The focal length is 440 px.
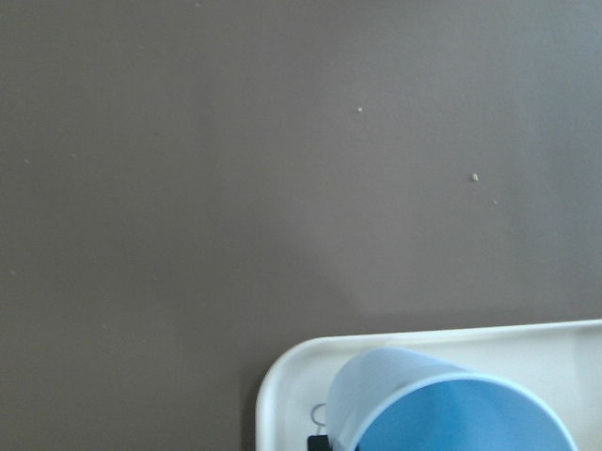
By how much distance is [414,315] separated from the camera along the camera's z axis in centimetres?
24.4

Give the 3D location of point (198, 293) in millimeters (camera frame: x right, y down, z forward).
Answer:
(-52, 33, 222)

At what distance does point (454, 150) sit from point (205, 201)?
0.147 meters

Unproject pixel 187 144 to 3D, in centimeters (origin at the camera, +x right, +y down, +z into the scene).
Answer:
(-5.9, -4.4, 22.8)

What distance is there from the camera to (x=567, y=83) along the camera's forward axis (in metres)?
0.279

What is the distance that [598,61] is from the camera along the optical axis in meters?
0.285

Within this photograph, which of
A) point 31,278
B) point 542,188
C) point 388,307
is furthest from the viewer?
point 542,188

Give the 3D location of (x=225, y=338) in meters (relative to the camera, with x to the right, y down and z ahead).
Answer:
(-0.039, 0.056, 0.223)

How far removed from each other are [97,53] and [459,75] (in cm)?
20.4

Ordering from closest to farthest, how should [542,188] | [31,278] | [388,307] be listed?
1. [31,278]
2. [388,307]
3. [542,188]

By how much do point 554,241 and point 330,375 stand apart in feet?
0.522

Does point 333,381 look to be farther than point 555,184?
No

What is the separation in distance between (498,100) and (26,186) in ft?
0.872

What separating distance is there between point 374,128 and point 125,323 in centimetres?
16.9

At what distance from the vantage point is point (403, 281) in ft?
0.804

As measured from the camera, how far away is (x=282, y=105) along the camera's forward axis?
240mm

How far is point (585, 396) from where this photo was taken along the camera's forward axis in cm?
26.0

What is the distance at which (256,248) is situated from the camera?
9.06 inches

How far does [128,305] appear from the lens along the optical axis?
8.46 inches

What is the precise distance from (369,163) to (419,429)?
0.467 feet

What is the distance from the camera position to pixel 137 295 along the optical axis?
216mm

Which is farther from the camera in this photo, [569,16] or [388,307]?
[569,16]

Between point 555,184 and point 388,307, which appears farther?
point 555,184
